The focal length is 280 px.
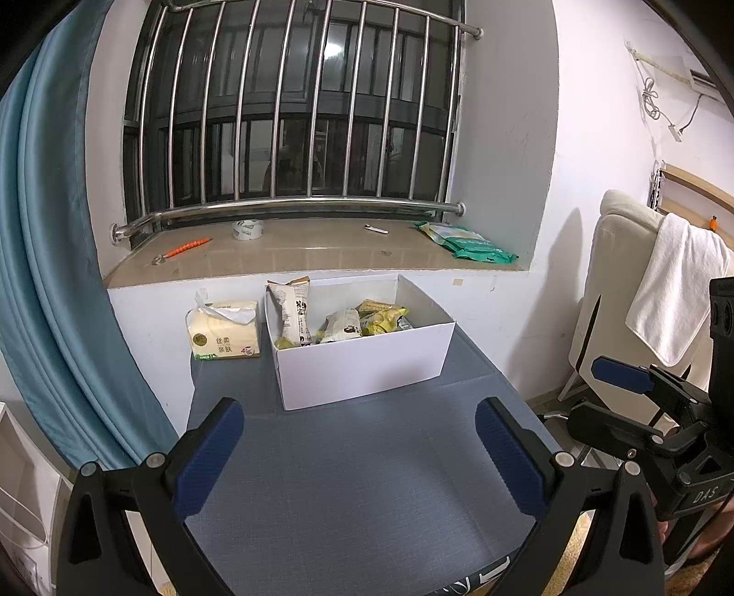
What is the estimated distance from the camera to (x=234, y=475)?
0.300 m

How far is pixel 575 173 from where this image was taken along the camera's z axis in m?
0.605

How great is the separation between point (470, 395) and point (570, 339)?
965 millimetres

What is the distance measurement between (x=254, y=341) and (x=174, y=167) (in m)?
0.779

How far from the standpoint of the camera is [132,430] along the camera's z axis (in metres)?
0.496

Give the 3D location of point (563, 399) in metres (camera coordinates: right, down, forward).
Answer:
(1.112, 0.446, 1.223)

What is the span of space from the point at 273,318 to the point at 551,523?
1.562 feet

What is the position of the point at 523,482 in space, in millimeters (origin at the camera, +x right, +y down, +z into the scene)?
(52, 53, 68)

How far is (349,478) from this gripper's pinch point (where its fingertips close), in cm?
25.7

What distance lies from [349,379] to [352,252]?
0.388 m

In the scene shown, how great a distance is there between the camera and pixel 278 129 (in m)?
0.748

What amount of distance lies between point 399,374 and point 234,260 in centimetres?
46.0

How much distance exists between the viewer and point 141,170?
61.7 cm

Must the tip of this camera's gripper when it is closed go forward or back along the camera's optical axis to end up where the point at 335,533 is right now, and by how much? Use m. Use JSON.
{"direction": "forward", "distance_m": 0.123}

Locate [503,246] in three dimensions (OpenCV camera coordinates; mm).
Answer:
(483, -242, 852)

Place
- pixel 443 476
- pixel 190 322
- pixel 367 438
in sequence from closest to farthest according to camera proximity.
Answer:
1. pixel 443 476
2. pixel 367 438
3. pixel 190 322

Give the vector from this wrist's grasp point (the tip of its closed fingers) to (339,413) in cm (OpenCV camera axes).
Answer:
(-3.4, 11.2, 28.5)

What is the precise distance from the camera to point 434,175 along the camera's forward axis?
1.064m

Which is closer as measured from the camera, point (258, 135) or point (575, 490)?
point (575, 490)

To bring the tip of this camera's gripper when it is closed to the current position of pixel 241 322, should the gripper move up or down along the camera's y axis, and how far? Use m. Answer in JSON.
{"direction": "up", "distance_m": 0.028}

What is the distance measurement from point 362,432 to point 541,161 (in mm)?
859

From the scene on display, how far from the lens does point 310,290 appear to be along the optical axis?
1.782 ft

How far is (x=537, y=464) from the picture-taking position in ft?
0.214

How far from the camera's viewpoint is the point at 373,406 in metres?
0.433

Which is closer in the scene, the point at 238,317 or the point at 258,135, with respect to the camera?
the point at 238,317

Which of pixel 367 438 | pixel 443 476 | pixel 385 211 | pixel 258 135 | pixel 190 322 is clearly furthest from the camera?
pixel 385 211

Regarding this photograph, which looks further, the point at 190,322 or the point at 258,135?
the point at 258,135
